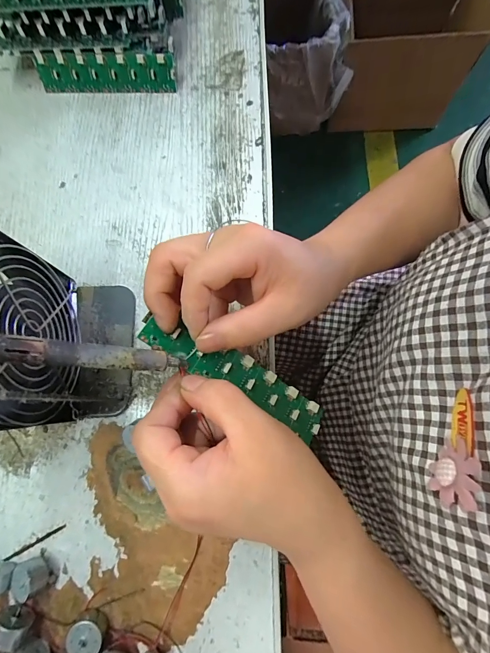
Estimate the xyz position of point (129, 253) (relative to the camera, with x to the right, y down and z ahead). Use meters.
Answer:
(-0.105, -0.066, 0.291)

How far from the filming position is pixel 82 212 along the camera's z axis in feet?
0.992

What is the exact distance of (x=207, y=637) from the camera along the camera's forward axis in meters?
0.224

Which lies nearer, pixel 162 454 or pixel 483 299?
pixel 162 454

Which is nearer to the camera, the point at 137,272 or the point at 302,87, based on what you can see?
the point at 137,272

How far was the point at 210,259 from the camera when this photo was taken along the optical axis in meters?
0.171

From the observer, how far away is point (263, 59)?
1.083 feet

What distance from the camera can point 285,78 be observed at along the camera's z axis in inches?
34.20

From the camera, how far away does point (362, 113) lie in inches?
40.90

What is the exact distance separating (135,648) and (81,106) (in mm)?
468

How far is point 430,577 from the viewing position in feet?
0.615

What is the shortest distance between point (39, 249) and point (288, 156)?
1.035 m

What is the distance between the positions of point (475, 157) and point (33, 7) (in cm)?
40.4

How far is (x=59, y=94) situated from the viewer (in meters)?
0.334

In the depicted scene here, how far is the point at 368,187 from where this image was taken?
1129 millimetres

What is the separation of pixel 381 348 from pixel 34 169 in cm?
36.7

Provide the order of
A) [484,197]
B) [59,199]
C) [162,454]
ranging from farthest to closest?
[59,199] → [484,197] → [162,454]

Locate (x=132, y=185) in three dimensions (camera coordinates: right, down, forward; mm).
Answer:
(-108, -135, 308)

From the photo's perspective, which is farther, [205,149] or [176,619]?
[205,149]

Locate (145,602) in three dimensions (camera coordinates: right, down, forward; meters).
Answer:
(-0.072, 0.198, 0.231)

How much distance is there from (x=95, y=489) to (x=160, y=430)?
134mm

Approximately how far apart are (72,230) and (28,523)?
0.244 meters

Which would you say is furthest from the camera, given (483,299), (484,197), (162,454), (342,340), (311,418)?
(342,340)
